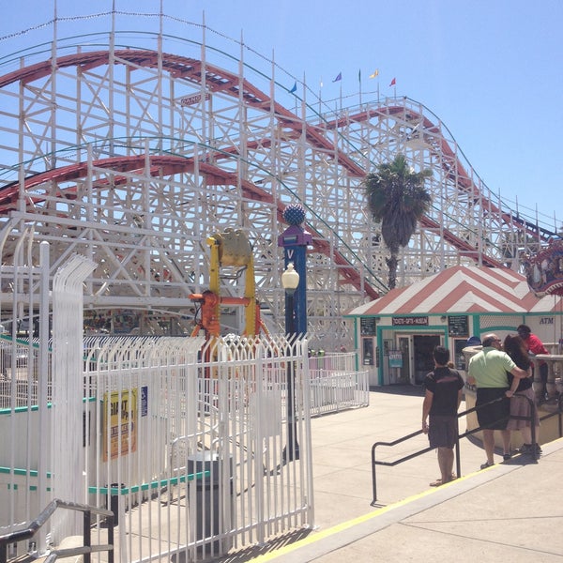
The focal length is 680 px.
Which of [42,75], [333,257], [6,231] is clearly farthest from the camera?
[333,257]

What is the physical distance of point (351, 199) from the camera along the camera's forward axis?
30281 mm

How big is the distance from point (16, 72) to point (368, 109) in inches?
703

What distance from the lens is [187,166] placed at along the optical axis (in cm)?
2367

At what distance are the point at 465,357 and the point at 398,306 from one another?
710 cm

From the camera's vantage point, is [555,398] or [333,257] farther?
[333,257]

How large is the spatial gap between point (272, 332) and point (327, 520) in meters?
16.9

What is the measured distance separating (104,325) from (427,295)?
16.2m

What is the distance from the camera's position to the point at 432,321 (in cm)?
1872

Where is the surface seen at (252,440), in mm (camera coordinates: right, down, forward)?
(-256, 1424, 6055)

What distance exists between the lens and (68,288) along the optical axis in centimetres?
464

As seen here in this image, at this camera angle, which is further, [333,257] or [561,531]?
[333,257]

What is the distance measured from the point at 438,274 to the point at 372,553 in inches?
666

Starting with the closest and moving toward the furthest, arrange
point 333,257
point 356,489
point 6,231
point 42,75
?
point 6,231
point 356,489
point 42,75
point 333,257

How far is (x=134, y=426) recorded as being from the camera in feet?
19.3

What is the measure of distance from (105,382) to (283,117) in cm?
2399

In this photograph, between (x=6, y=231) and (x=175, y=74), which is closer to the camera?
(x=6, y=231)

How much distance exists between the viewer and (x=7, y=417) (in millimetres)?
6566

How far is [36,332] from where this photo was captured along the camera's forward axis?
2156 centimetres

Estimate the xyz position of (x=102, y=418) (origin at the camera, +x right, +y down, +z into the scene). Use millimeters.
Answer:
(-1644, 1265, 6223)

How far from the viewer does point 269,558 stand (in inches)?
170

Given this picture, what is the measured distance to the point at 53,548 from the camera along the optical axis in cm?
439

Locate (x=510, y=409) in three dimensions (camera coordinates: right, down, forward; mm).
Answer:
(2658, 1484, 7836)
